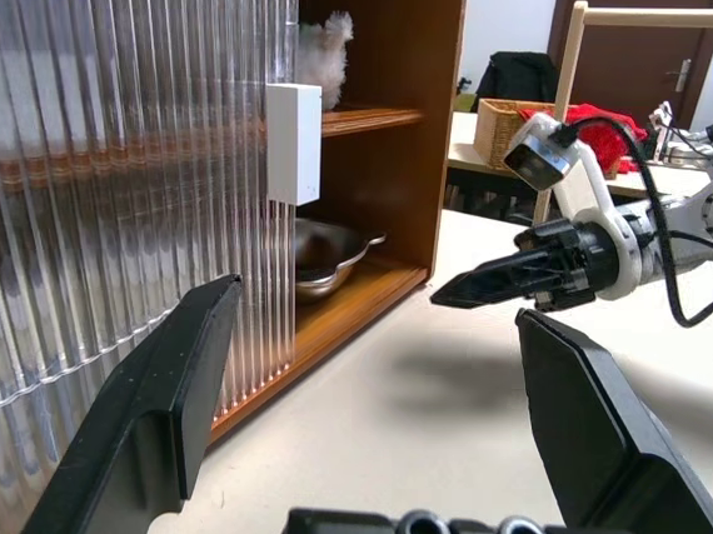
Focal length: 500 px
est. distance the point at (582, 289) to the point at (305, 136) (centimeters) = 21.0
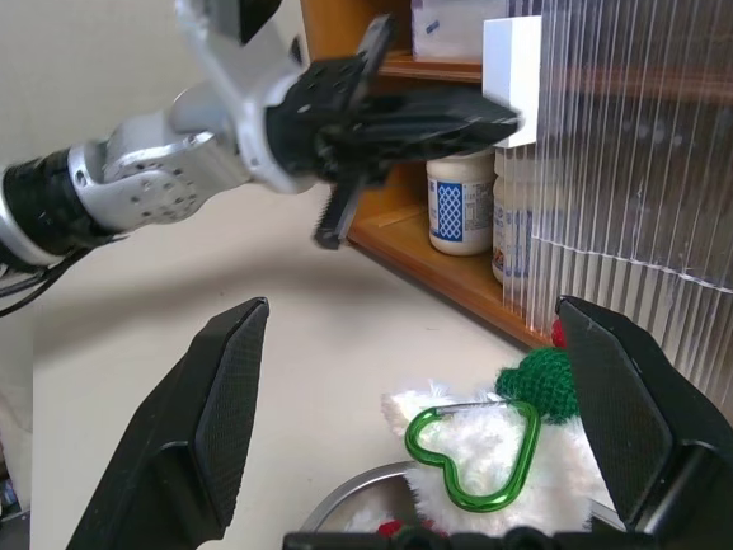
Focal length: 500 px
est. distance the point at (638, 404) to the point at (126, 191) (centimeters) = 29.0
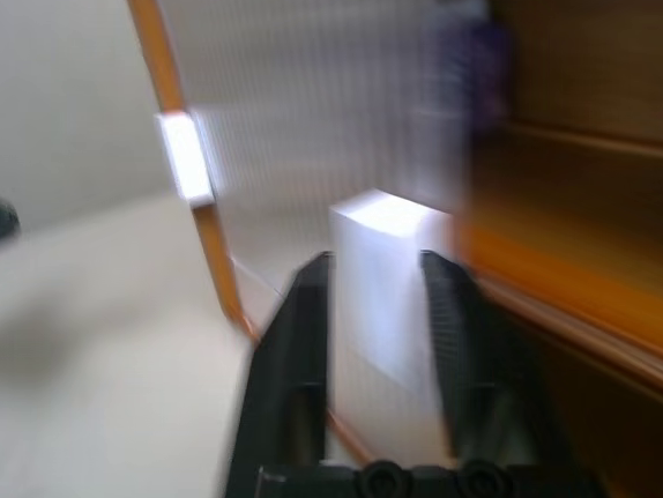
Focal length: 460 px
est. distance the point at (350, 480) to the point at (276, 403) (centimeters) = 1.6
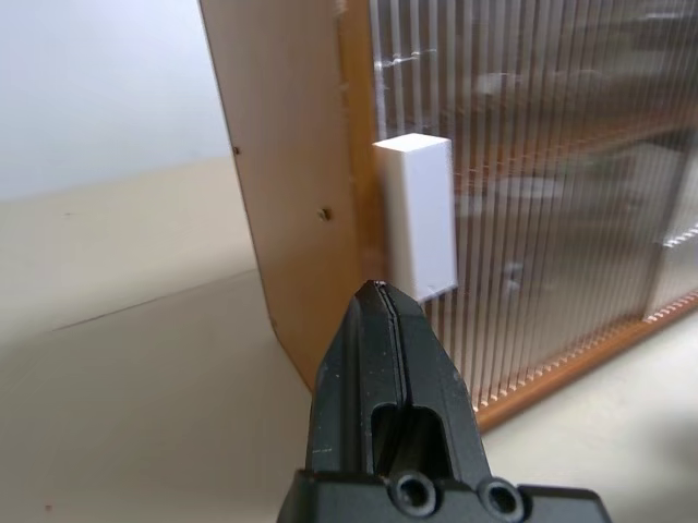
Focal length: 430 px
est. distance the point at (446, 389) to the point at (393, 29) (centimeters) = 9.2
